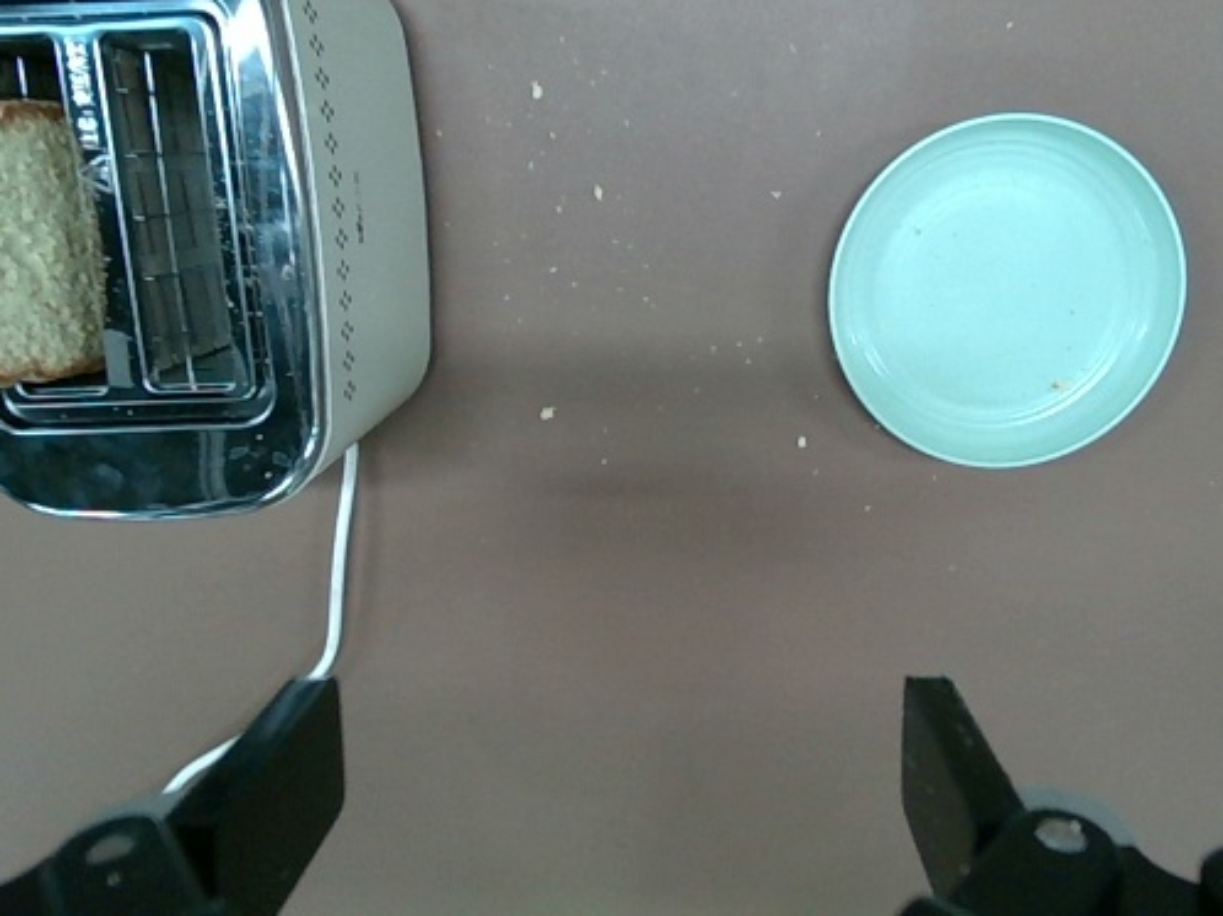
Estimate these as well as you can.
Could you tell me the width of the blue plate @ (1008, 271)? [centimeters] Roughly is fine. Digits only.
20

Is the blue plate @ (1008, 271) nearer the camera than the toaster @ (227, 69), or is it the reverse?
toaster

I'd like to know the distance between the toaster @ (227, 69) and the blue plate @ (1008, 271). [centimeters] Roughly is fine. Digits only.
40

